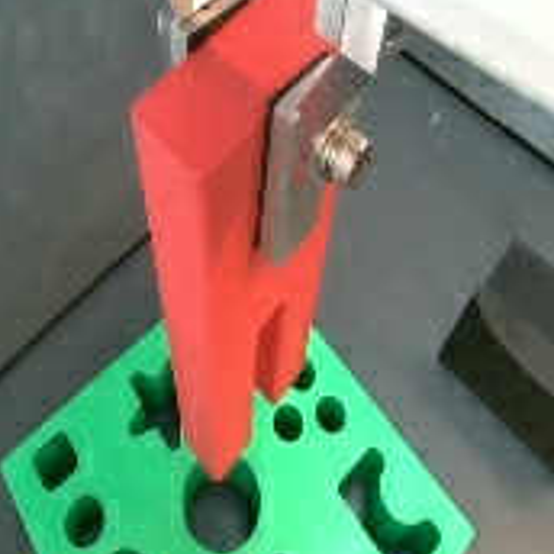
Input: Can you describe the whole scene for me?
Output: A red piece with two pointed prongs is held between metal gripper jaws, above a bright green board cut with round, star-shaped and other holes. The board rests on a dark grey surface, with a black object off to the right. Part of something white shows in the upper right corner.
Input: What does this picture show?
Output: A metal gripper is holding a red, two-pronged piece over a green board with holes of various shapes.
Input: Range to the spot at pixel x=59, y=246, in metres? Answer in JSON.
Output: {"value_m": 0.42}
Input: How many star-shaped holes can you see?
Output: There is one star-shaped hole.
